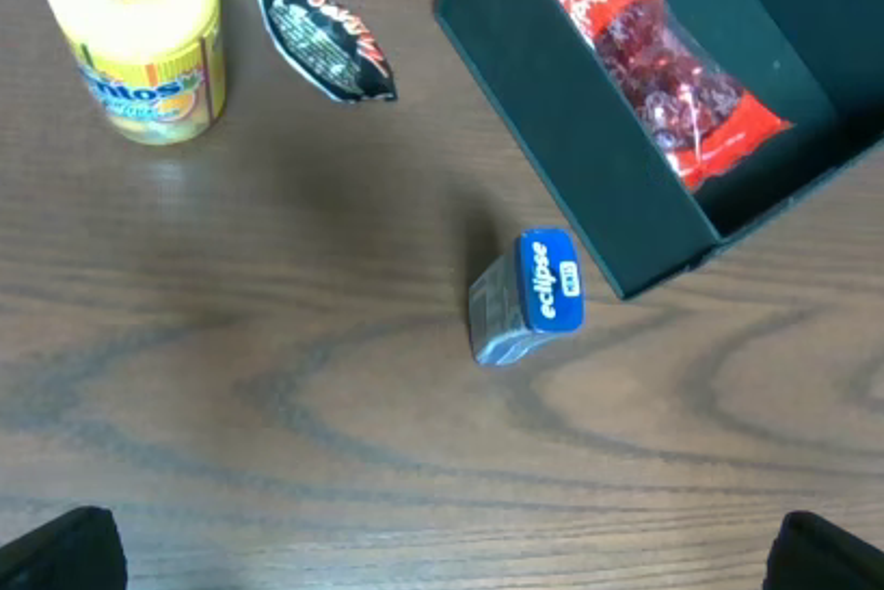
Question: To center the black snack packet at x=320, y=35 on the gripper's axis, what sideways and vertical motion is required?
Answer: left: 56 mm / up: 39 mm

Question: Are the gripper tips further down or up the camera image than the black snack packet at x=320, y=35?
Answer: down

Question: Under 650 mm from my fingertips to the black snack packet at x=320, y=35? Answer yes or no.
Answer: yes

